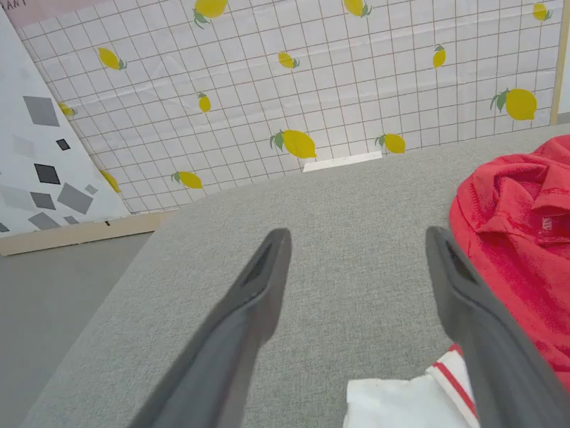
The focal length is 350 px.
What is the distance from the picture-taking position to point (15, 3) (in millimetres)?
827

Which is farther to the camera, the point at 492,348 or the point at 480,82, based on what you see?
the point at 480,82

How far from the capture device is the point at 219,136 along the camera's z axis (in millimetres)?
945

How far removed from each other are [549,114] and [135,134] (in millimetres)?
1084

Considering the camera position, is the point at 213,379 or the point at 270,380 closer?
the point at 213,379

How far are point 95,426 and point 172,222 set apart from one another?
25.3 centimetres

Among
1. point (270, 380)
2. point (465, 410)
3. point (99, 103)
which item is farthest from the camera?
point (99, 103)

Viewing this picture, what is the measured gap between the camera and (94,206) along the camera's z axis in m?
1.14

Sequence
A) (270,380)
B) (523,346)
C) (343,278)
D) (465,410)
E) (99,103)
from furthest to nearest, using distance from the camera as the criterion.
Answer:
1. (99,103)
2. (343,278)
3. (270,380)
4. (465,410)
5. (523,346)

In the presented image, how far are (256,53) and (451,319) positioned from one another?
0.84 metres

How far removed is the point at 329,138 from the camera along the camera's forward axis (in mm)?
903

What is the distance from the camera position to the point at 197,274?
0.32 meters

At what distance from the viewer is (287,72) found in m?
0.82

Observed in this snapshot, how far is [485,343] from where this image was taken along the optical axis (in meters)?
0.07

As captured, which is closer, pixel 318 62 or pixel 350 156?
pixel 318 62

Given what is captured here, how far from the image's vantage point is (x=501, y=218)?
0.21 metres

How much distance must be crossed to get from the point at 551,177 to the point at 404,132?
2.249 feet

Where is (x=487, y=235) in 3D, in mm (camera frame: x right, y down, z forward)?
(143, 15, 224)

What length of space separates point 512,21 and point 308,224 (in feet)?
2.44

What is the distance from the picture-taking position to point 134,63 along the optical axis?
0.87 m

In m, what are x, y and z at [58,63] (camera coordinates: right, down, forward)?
(-0.531, -0.358, 0.891)

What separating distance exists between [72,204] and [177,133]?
0.44m

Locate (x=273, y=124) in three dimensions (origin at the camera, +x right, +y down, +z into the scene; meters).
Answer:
(-0.029, -0.233, 0.905)
